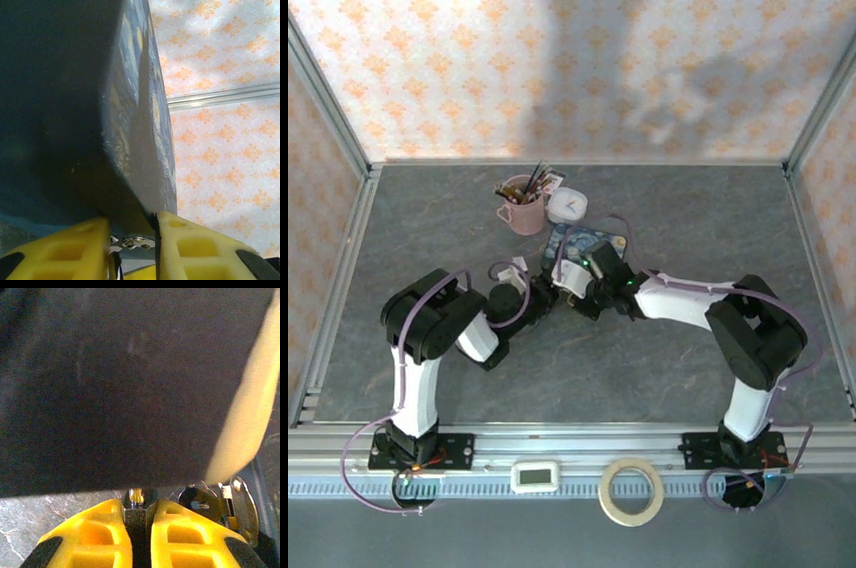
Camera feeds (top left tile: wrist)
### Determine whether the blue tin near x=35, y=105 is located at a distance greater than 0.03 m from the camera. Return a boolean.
True

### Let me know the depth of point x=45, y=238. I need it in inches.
Looks like 2.8 in.

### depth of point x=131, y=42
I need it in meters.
About 0.081 m from the camera.

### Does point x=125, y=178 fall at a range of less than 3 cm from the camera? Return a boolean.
False

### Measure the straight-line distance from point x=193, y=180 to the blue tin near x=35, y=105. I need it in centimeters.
Best guess: 71.6 cm.

